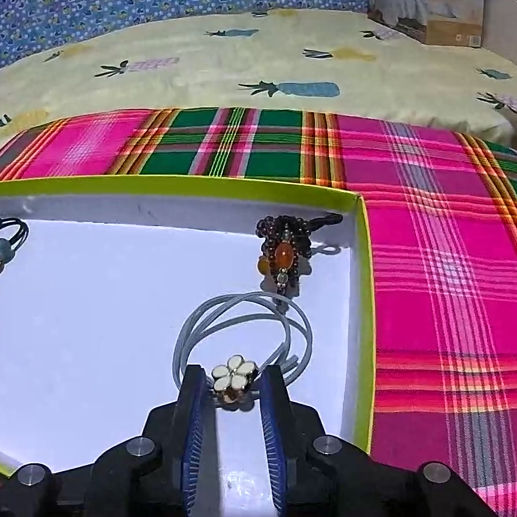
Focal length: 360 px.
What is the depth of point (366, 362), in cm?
10.9
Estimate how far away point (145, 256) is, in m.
0.188
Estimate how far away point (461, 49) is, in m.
0.838
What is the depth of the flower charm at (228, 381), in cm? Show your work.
True size ≈ 1.8 cm
Opposite edges: (214, 391), (255, 364)
Size in pixels = √((255 − 214)² + (391 − 364)²) = 49 px
Depth = focal length × true size / size in pixels = 360 × 1.8 / 49 = 13.2 cm
